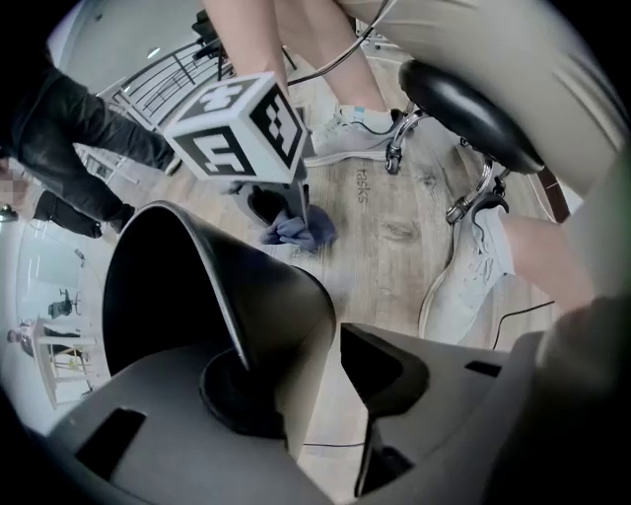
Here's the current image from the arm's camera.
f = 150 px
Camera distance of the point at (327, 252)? About 301 mm
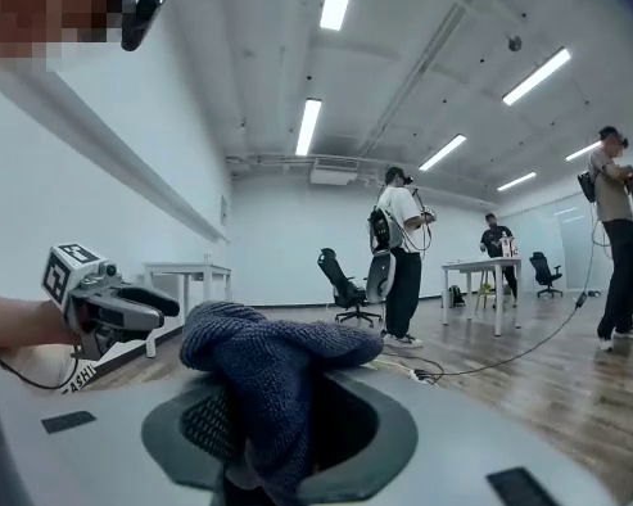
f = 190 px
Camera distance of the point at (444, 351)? About 1428 mm
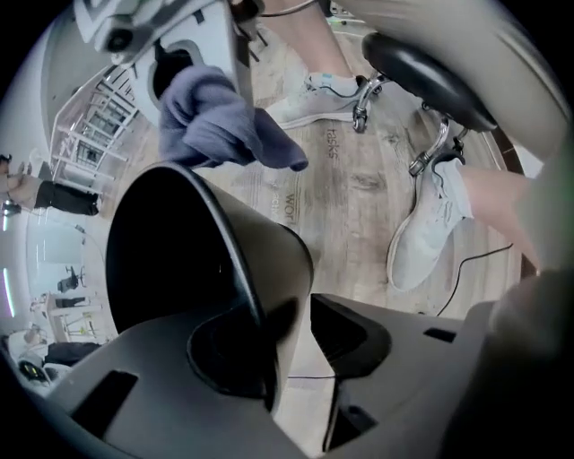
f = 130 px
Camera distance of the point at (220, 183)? About 364 mm
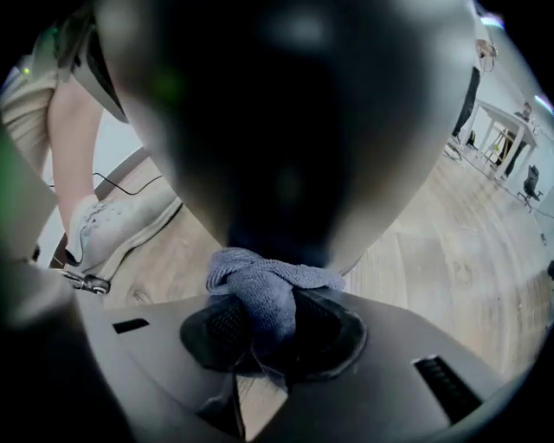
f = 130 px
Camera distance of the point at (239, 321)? About 69 mm
